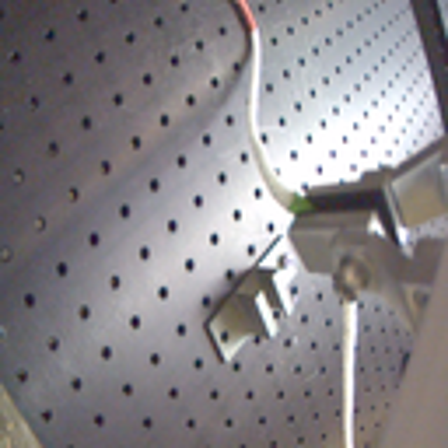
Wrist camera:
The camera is 22.8 cm above the table.
